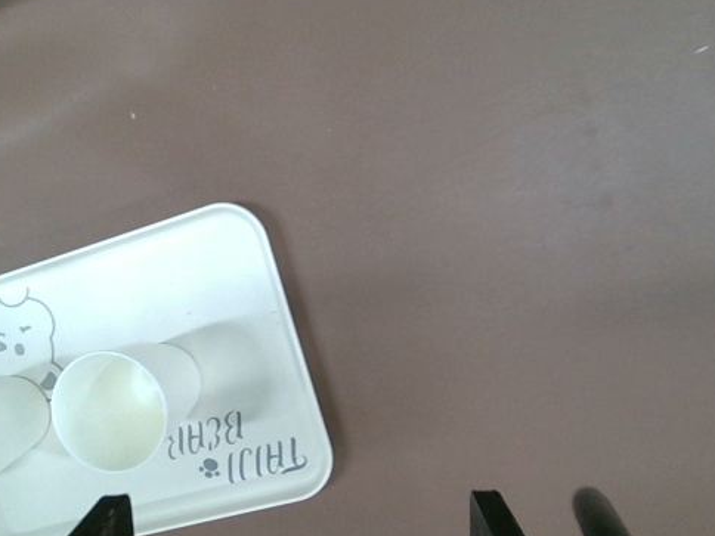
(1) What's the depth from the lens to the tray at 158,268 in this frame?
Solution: Somewhere near 16.3 inches.
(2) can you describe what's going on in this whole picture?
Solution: a white tray with a cartoon bear and upside-down lettering sits at the lower left of a mostly bare brown surface. a white cup is on it, with another white rounded item partly cut off at the left edge. dark gripper tips poke in along the bottom.
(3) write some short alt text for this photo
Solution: a white cup sits on a bear-themed tray on a plain brown surface.
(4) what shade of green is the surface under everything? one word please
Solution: brown
